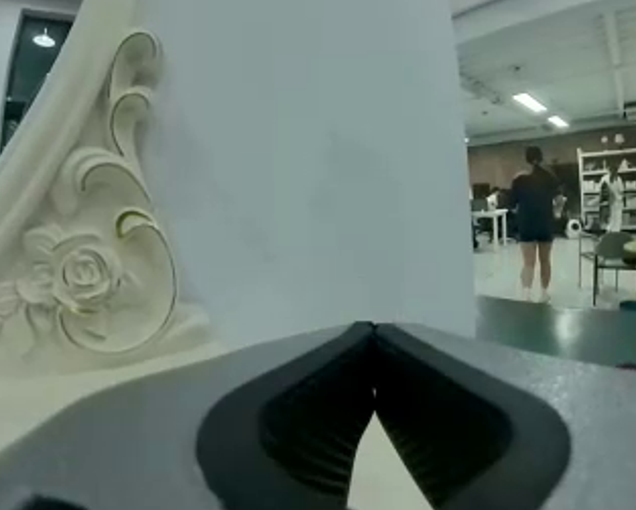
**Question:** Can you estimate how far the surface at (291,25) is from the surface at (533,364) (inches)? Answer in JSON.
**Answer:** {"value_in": 18.9}

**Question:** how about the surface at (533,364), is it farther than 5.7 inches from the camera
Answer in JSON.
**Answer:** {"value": false}

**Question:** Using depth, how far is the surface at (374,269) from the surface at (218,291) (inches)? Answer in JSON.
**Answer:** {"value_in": 10.7}

